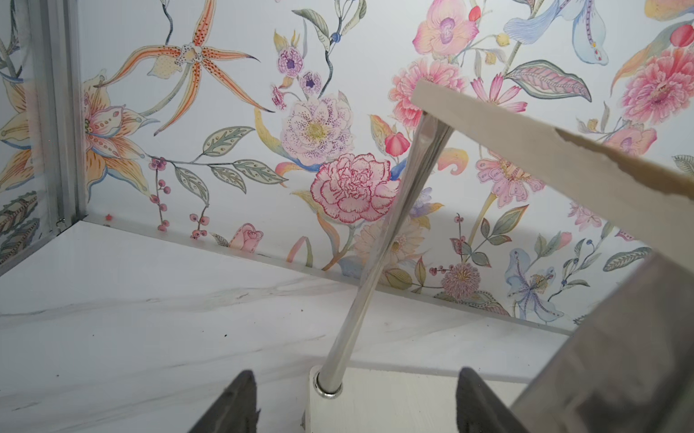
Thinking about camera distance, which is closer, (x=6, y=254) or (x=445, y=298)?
(x=6, y=254)

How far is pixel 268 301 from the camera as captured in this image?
0.47 meters

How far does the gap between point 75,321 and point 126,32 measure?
35.5 centimetres

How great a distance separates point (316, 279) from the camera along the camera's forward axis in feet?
1.81

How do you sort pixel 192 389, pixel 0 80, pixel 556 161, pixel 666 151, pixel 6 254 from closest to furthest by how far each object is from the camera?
pixel 556 161 → pixel 192 389 → pixel 0 80 → pixel 6 254 → pixel 666 151

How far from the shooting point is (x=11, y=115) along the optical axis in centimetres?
39.7

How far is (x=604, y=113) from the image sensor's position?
514mm

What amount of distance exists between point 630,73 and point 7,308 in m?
0.91

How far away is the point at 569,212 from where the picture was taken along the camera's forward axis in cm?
60.1

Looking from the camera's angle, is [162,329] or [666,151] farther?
[666,151]

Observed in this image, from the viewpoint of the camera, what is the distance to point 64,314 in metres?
0.36

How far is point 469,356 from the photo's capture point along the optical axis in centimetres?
51.1

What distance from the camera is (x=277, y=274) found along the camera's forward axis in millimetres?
530

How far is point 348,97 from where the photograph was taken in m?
0.48

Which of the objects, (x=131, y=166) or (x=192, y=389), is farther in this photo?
(x=131, y=166)

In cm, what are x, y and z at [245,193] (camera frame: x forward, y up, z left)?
(53.9, 3.8, 17.6)

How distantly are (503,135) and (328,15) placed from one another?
1.337 ft

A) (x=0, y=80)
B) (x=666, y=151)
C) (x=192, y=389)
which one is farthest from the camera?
(x=666, y=151)

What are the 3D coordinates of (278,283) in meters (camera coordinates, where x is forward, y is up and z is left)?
(0.514, -0.105, 0.114)

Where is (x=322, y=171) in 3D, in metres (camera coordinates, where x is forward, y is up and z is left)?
(0.533, 0.075, 0.042)

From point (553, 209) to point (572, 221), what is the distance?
58mm

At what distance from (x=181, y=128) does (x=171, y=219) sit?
0.513 ft

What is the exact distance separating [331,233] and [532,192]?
0.40 metres
